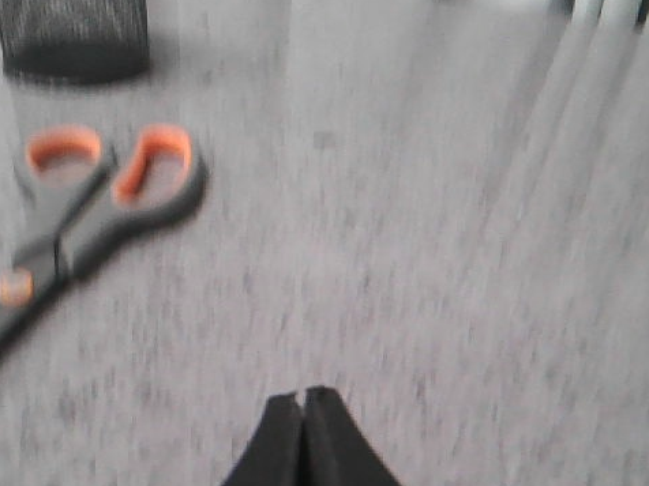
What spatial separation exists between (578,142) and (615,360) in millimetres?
171

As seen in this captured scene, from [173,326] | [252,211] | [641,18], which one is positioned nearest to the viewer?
[173,326]

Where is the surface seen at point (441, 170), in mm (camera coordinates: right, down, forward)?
(55, -34, 316)

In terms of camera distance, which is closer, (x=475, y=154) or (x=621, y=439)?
(x=621, y=439)

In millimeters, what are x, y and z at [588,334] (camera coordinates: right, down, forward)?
(87, 30, 223)

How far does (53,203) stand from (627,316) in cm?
21.1

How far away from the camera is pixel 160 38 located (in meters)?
0.441

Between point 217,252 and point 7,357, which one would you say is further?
point 217,252

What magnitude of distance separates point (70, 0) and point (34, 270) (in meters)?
0.182

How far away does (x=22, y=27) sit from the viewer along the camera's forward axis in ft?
1.142

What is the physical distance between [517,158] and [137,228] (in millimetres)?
188

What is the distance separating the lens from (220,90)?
377mm

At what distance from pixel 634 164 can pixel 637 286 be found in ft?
0.362

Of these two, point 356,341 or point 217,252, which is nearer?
point 356,341

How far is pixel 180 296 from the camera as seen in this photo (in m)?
0.225

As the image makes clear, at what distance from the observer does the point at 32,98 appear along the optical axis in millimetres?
348

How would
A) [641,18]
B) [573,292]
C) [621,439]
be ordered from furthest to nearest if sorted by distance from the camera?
[641,18], [573,292], [621,439]

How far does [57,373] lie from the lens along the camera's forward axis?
191 millimetres

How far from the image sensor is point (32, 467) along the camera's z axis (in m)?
0.165

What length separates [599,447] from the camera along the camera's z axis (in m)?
0.184

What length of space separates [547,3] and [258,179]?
16.17 inches

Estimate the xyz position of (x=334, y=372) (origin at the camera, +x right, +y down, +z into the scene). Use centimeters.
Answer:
(0.3, 3.9, 20.0)

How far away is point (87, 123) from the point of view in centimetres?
33.0
